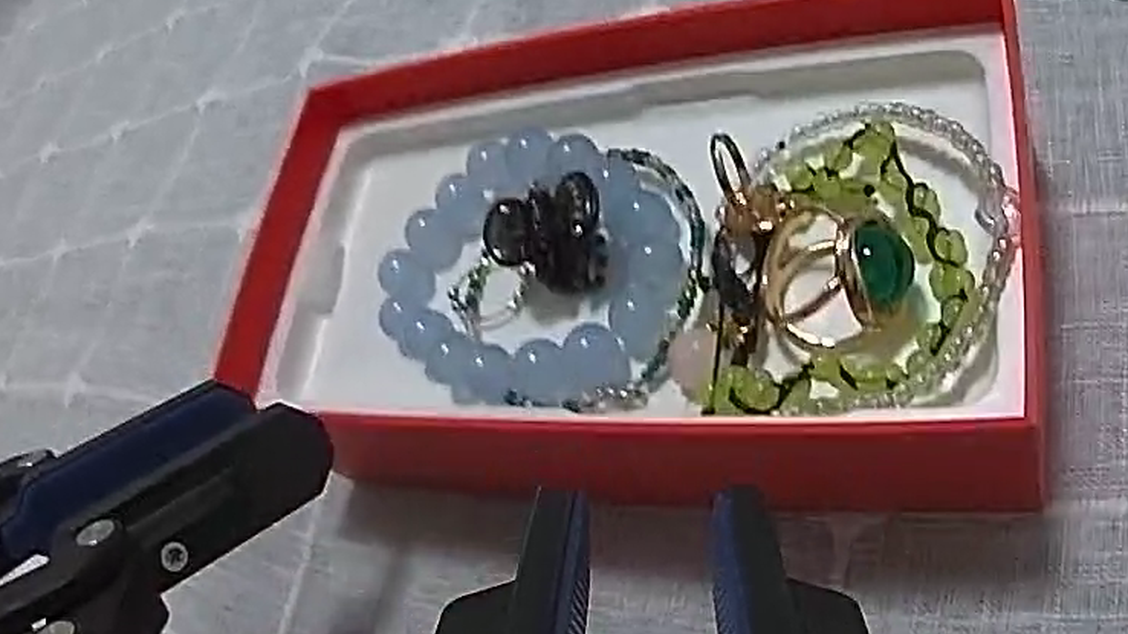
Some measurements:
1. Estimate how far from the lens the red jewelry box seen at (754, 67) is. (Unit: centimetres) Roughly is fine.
Maybe 20cm.
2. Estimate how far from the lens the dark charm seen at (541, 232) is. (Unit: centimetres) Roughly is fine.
Maybe 19cm.
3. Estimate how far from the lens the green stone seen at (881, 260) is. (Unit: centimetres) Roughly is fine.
Maybe 16cm.
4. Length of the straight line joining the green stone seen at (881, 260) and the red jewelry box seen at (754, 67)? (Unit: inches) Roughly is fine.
Best guess: 2in.
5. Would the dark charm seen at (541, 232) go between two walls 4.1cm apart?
yep
